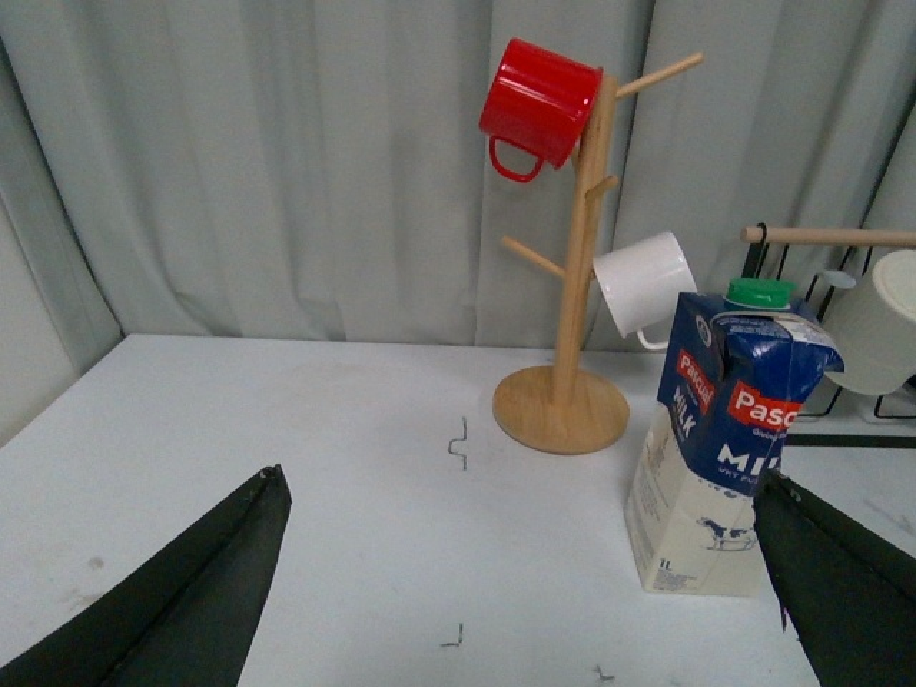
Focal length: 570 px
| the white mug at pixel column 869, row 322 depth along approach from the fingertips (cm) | 30.4 |
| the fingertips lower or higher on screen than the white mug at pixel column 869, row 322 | lower |
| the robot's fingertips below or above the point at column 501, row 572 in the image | above |
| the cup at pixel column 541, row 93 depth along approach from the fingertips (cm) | 32.6 |
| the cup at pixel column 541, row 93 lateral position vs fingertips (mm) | right: 46 |
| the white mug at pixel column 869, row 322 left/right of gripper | right |
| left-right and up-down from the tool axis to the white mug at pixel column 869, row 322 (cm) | right: 30.4, then down: 12.6 |
